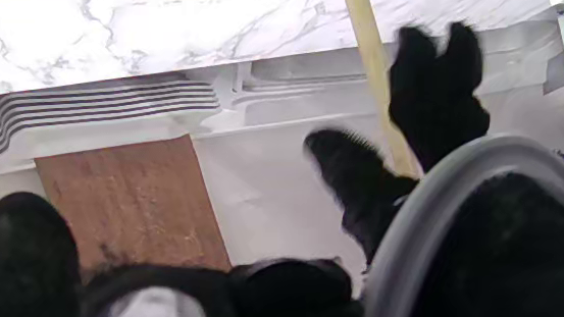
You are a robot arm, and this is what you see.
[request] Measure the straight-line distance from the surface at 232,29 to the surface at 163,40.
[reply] Around 63 mm.
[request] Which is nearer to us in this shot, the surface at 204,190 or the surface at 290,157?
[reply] The surface at 204,190.
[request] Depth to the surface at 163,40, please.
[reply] Around 479 mm.
